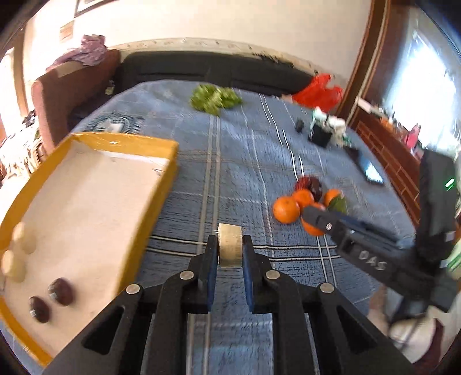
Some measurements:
Of the two sideways gaps around the phone @ (365, 166), is the gap to the left border the larger one? Yes
If the orange @ (285, 208) were slid straight toward the phone @ (365, 166), would it move left or right across the image? Right
